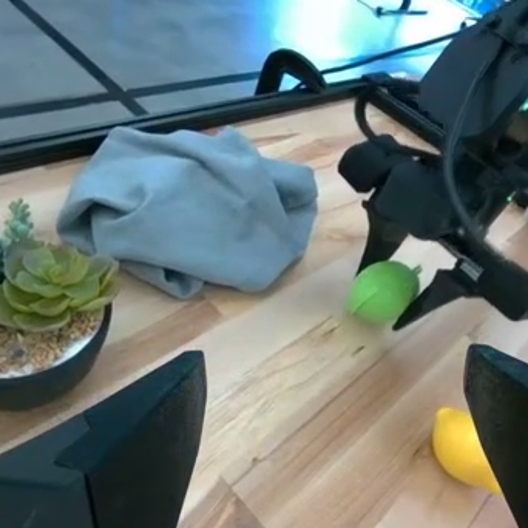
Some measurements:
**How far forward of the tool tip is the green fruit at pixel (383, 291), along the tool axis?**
27.3 centimetres

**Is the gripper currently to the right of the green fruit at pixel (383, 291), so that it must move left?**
No

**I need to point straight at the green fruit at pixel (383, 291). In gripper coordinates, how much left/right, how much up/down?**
Right: 6.4 centimetres; down: 8.5 centimetres

